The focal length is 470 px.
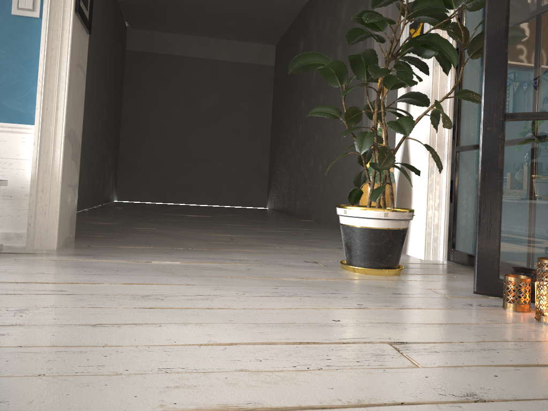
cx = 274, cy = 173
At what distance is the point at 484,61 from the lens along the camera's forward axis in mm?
1757

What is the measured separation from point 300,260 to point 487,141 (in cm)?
106

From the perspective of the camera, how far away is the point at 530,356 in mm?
1088

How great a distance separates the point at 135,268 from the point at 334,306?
2.89 feet

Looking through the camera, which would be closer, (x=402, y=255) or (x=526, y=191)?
(x=526, y=191)

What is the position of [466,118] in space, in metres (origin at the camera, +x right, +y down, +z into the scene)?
(1.07, -0.31, 2.63)

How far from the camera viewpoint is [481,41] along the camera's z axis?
2.03 metres

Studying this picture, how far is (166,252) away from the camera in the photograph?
7.83 ft

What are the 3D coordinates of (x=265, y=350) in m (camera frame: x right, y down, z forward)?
(-0.02, 0.39, 1.03)

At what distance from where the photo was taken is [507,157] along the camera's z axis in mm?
1705

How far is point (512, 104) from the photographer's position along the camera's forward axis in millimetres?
1705

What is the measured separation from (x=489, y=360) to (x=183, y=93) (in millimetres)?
7838

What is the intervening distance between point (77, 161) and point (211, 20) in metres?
5.50

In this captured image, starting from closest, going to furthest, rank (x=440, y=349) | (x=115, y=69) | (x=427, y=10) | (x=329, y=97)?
(x=440, y=349), (x=427, y=10), (x=329, y=97), (x=115, y=69)

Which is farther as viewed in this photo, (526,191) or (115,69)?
(115,69)

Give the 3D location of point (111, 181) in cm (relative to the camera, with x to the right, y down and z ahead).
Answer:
(-254, 12, 738)

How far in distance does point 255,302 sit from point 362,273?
30.5 inches

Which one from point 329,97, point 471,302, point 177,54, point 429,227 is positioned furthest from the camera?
point 177,54

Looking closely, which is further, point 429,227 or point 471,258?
point 429,227

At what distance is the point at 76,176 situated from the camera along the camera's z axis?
2.64m

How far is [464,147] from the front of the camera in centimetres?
261

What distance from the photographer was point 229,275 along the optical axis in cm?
188

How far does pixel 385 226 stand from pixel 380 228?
22 mm
